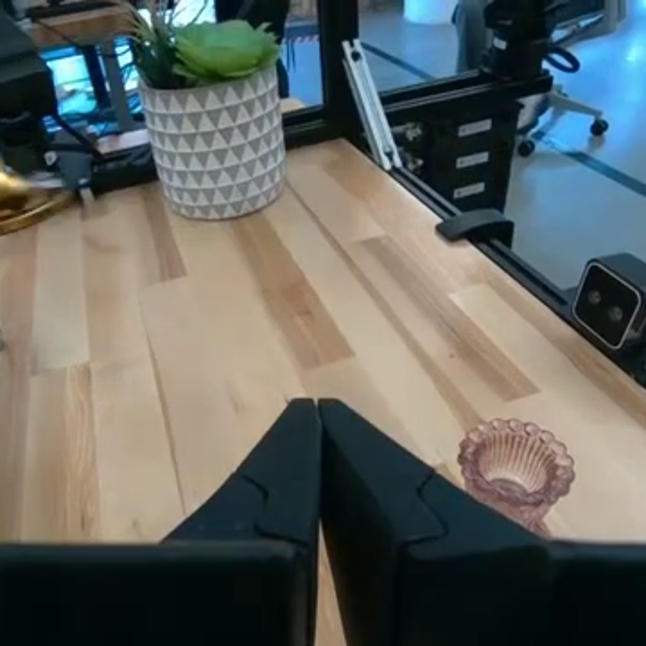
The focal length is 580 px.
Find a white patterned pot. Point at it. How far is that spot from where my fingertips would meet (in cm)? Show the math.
Where the fingertips would meet: at (319, 431), depth ≈ 11.0 cm
White patterned pot: at (216, 122), depth ≈ 51.6 cm
Forward = object depth − fingertip depth = 51.6 − 11.0 = 40.6 cm
Right of the fingertips ≈ -5.4 cm
Down from the fingertips ≈ -20.3 cm
Distance = √(forward² + right² + down²) = √(40.6² + (-5.4)² + (-20.3)²) = 45.7 cm
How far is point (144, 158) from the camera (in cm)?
67.7
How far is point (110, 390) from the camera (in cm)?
40.2
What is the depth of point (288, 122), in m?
0.713
